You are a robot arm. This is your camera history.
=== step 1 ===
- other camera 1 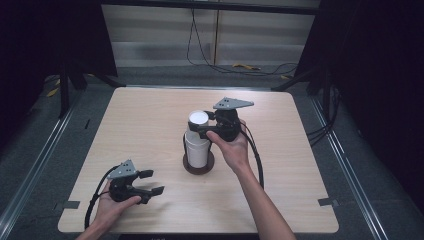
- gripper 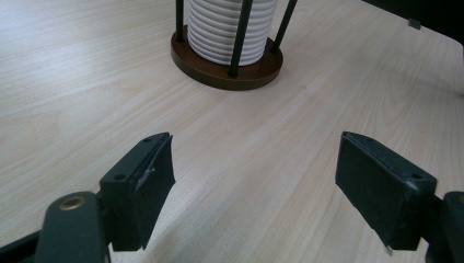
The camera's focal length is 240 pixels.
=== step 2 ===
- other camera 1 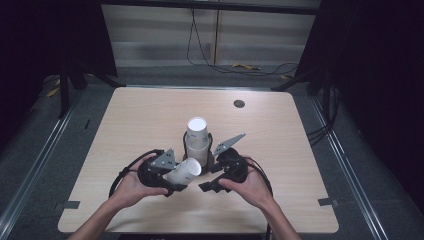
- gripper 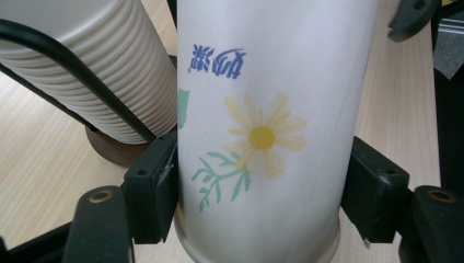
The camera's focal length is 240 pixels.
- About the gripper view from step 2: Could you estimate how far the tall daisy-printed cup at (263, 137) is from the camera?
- 51 mm.
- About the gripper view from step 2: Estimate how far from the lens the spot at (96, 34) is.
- 99 mm.
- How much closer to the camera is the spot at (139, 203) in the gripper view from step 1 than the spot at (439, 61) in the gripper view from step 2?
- 779 mm.
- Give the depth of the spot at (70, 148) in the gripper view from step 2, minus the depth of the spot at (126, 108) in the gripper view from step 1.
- 31 mm.
